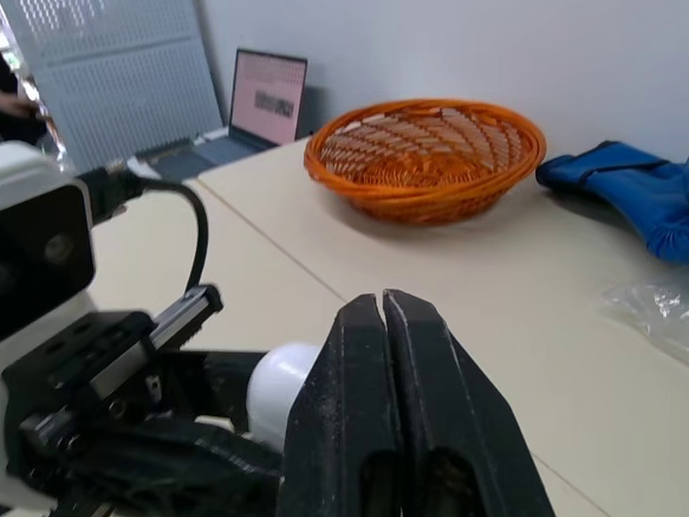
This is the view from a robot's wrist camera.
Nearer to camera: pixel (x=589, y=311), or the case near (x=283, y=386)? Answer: The case near (x=283, y=386)
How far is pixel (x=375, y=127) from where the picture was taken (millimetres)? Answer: 641 mm
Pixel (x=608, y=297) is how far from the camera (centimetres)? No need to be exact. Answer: 41 cm
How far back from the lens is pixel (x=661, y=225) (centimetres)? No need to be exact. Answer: 38 cm
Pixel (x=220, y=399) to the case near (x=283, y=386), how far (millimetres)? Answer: 50 mm
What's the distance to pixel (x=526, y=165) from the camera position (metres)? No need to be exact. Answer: 0.47 m
